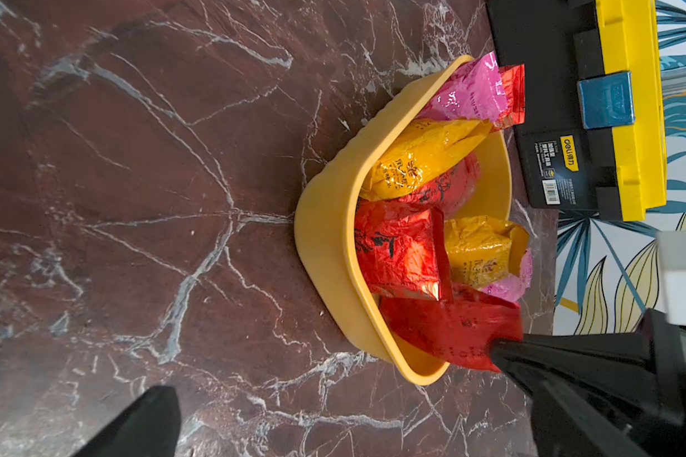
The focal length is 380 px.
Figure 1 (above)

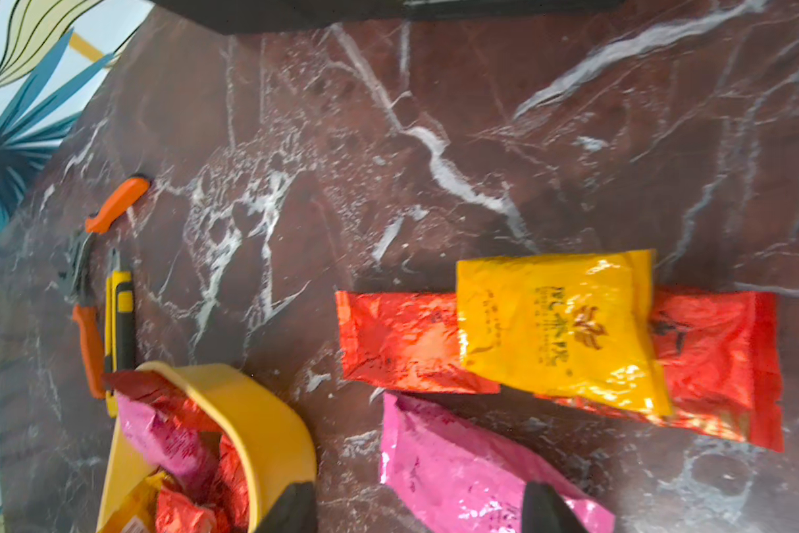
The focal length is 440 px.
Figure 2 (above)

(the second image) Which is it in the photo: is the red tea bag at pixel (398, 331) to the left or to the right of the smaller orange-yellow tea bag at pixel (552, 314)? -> Left.
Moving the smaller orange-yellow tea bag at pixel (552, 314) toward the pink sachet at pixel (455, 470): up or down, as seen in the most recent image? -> Down.
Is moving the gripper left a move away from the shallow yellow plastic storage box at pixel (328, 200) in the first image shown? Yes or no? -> No.
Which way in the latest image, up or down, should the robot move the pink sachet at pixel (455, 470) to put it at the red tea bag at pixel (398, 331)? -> Up.
